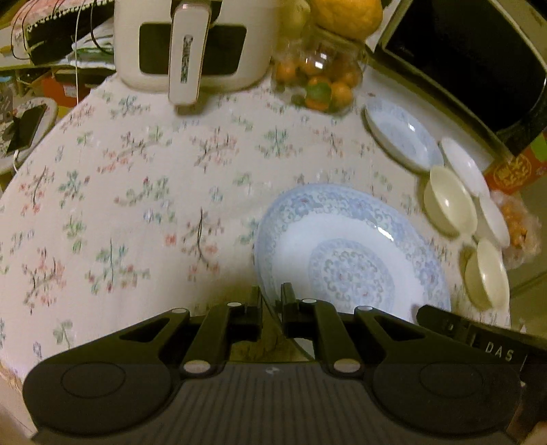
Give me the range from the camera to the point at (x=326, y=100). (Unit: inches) ~12.3 in
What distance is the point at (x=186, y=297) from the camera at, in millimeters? ~175 mm
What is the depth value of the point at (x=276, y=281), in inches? ~6.5 in
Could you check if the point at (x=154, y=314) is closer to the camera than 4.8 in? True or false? False
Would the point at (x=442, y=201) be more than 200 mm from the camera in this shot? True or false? True
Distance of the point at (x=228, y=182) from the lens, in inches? ~9.2 in
